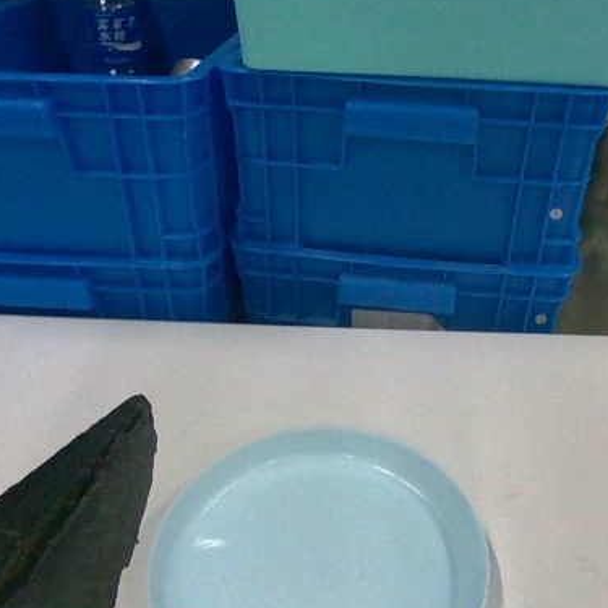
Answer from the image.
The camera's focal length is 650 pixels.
**In the gripper frame, how far must I translate up or down so I'm aligned with the pale glossy blue tray @ x=316, y=540, in cm?**
down: 25.5 cm

**If I'm looking through this camera, how far away is the pale glossy blue tray @ x=316, y=540, in cm?**
37.9 cm

**What's the lateral misalignment of the pale glossy blue tray @ x=316, y=540 relative to the jaws, in cm?**
left: 3.9 cm

